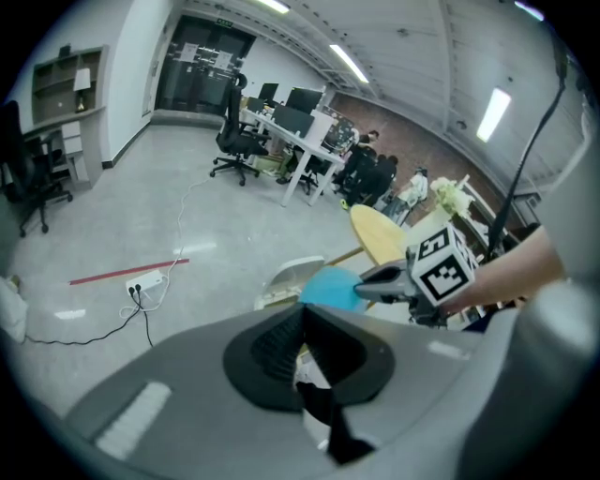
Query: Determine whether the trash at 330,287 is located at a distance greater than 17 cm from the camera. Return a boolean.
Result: true
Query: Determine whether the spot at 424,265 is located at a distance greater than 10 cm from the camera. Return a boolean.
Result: true
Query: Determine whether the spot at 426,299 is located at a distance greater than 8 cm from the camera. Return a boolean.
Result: true
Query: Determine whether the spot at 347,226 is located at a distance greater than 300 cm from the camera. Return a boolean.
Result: false
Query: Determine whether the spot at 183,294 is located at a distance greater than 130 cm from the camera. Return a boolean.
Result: false
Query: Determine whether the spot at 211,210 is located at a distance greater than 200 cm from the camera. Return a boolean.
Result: false
